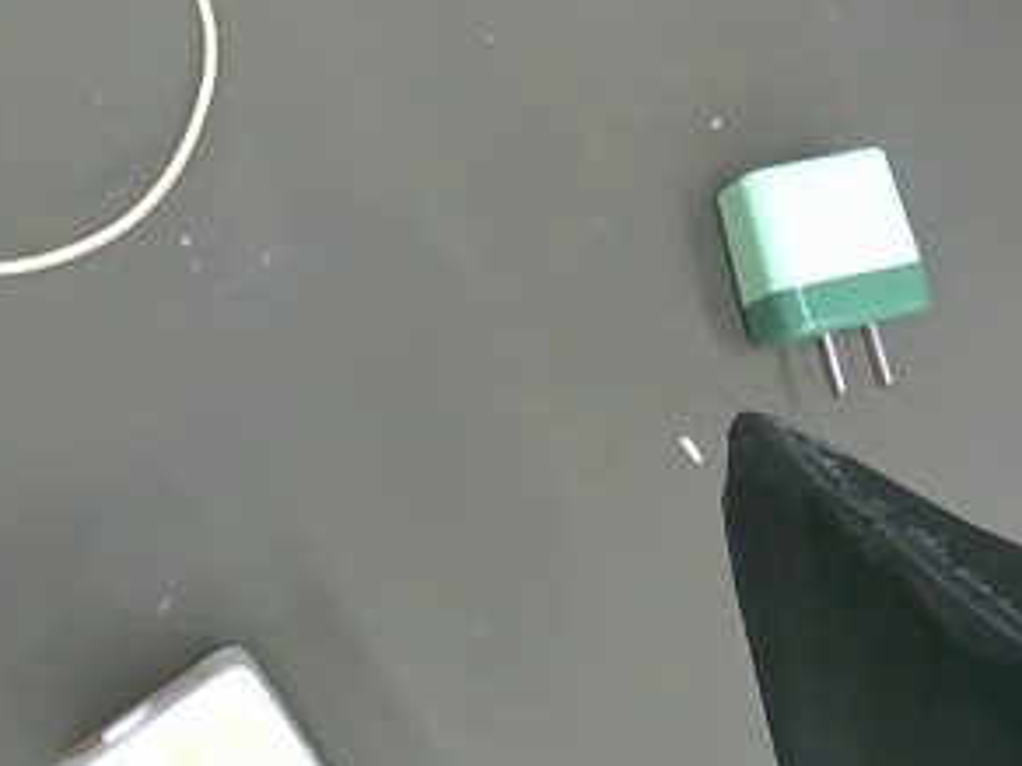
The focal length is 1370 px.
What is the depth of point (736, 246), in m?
0.360
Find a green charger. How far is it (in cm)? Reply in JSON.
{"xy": [824, 246], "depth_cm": 34.5}
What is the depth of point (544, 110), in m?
0.373
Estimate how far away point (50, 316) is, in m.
0.354
